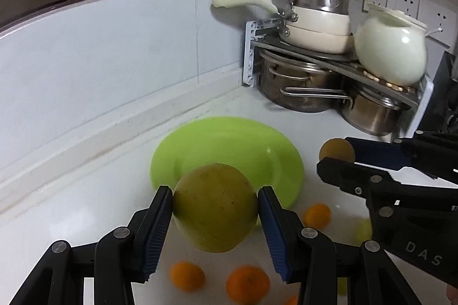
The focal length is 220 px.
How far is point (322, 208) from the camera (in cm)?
23.4
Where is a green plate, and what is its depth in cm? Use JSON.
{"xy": [218, 142], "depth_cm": 37.0}
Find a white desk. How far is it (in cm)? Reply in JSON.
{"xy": [92, 214], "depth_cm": 25.7}
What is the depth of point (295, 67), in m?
0.390
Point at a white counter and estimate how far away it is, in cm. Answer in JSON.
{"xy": [74, 214], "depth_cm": 25.3}
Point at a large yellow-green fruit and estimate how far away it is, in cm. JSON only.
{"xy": [216, 207], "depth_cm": 10.2}
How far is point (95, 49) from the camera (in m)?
0.280
